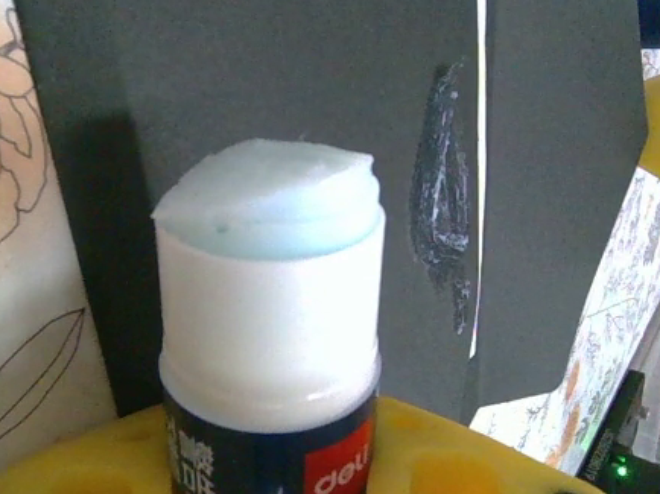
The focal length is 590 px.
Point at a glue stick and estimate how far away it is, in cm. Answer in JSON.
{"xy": [269, 230], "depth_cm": 5.3}
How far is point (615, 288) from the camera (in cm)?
34.6
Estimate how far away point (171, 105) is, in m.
0.083
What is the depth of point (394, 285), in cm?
13.3
